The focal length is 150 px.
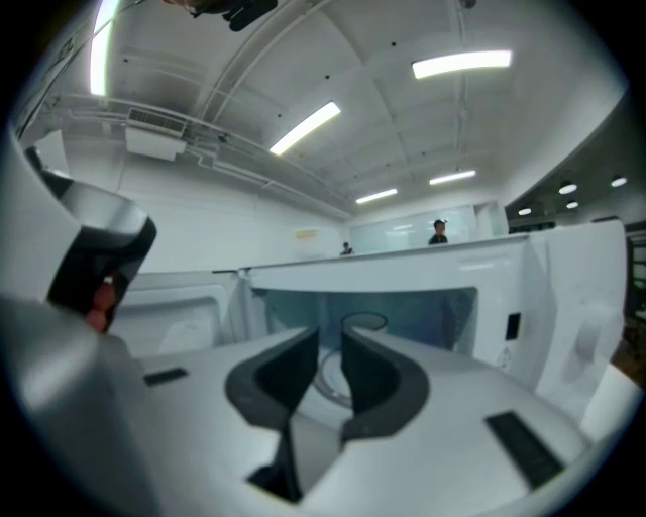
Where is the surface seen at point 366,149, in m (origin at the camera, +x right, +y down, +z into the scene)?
(1.072, -2.701, 3.394)

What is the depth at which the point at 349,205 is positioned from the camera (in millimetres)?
5984

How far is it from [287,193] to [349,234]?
324.7cm

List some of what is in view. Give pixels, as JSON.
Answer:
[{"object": "control panel", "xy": [575, 302]}, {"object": "pale cup", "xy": [366, 325]}, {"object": "glass turntable", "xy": [325, 388]}]

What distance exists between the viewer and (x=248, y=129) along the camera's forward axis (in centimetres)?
232.8

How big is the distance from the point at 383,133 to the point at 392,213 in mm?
2839

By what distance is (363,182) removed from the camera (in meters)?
4.649

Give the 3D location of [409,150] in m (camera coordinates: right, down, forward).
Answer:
(2.260, -2.795, 3.317)

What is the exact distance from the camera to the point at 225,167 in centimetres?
218.7

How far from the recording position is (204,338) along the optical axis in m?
0.174

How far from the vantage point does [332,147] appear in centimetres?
329.4

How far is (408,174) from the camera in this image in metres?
4.219

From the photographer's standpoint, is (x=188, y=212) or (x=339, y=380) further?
(x=188, y=212)

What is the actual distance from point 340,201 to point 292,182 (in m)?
2.299

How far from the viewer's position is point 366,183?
4753 millimetres

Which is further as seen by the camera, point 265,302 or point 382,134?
point 382,134

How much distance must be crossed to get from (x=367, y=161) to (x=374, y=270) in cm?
476.0

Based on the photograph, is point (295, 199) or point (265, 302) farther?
point (295, 199)
